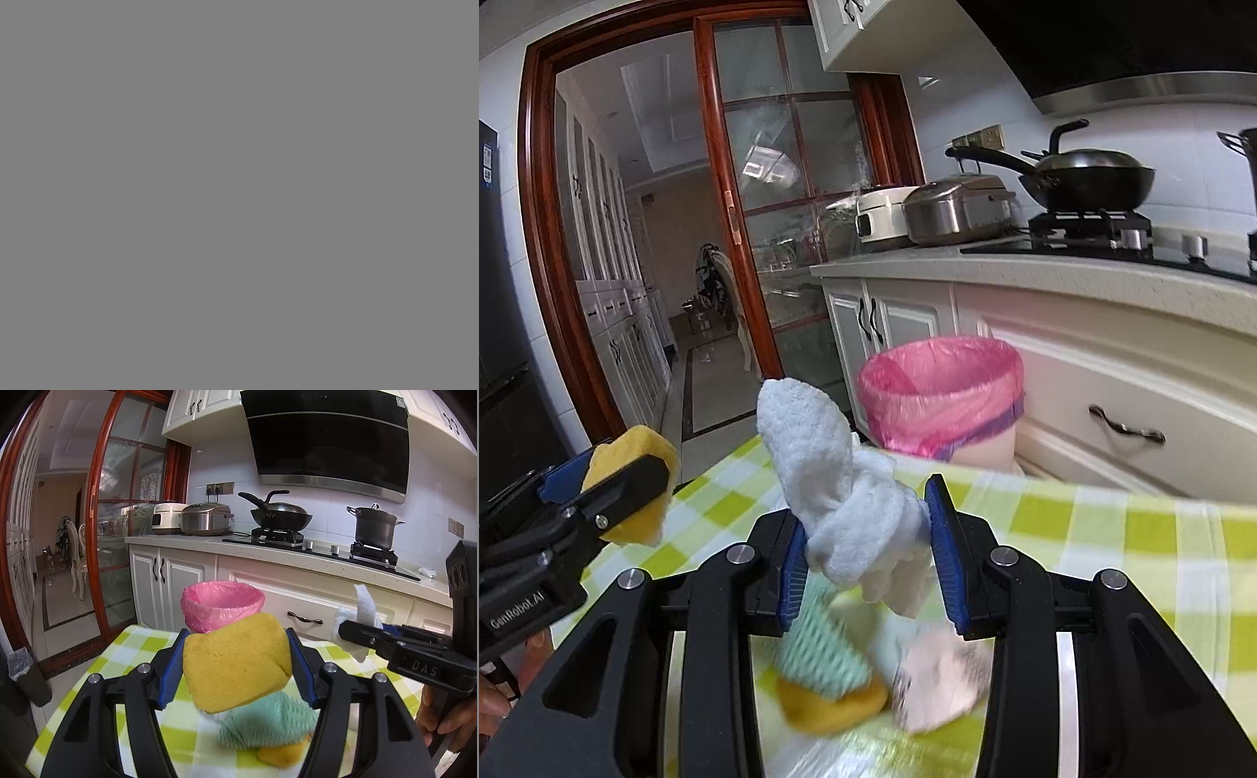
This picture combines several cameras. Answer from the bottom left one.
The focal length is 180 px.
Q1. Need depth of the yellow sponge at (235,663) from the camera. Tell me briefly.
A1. Around 9.6 cm.

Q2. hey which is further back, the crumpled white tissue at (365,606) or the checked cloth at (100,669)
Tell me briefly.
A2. The checked cloth, I'd say.

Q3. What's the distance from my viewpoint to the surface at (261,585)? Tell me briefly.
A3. 65.8 cm from the camera.

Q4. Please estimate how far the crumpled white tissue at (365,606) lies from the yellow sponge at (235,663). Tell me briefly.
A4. roughly 11.8 cm

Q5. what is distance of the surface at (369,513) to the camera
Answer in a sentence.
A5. It's 55.5 cm away.

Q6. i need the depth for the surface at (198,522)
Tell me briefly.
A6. Around 100.7 cm.

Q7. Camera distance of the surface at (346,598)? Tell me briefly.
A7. Depth: 50.8 cm.

